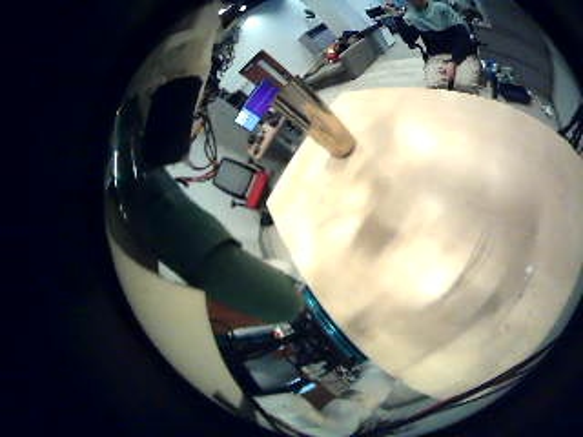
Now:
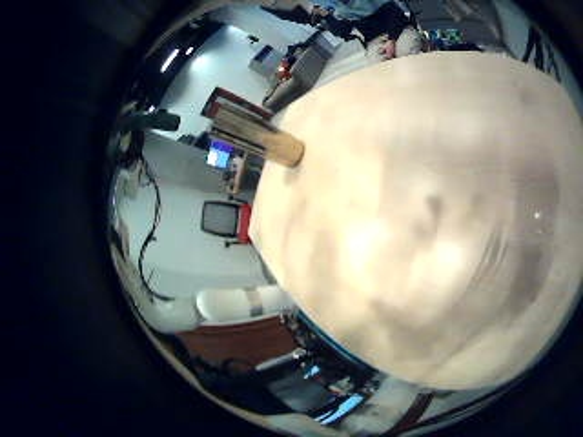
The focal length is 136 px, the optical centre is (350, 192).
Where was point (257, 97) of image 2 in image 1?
[299, 71]
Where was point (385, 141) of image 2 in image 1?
[437, 168]
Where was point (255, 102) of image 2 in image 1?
[297, 76]
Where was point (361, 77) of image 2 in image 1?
[425, 96]
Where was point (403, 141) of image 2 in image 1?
[452, 174]
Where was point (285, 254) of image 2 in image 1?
[309, 235]
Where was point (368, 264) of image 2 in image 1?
[396, 266]
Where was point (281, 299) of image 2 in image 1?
[290, 275]
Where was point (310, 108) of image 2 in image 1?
[366, 106]
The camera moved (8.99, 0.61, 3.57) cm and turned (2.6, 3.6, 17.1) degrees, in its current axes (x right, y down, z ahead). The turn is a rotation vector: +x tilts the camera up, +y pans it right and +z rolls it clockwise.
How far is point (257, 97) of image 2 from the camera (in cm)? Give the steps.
Same point in image 1: (299, 71)
Lens distortion: too large to triangulate
Depth ≈ 274.1 cm
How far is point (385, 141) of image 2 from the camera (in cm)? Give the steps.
Same point in image 1: (437, 168)
Lens distortion: too large to triangulate
Depth ≈ 25.6 cm
